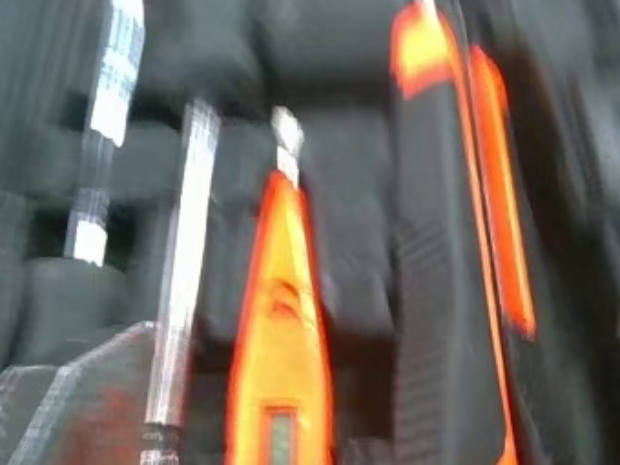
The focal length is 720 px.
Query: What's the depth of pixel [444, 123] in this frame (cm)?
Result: ~14 centimetres.
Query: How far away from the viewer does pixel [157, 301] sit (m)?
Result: ~0.14 metres.
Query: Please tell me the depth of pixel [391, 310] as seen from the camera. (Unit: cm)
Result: ~13 centimetres.
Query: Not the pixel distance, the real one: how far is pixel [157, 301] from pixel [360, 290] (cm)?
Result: ~4 centimetres.
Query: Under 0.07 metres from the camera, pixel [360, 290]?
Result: No.
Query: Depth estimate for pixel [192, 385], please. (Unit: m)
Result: ~0.13 metres.
